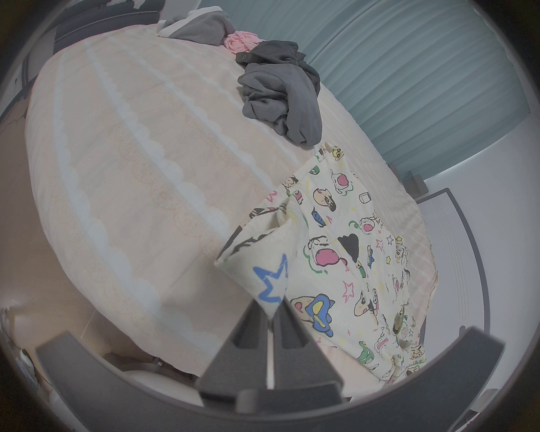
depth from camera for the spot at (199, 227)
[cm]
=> 10.9 cm
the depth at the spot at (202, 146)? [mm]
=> 135 mm
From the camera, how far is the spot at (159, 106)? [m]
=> 0.119 m
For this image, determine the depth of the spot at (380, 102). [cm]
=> 91.0 cm
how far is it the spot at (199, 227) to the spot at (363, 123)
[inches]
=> 66.6 in
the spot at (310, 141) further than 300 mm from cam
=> no
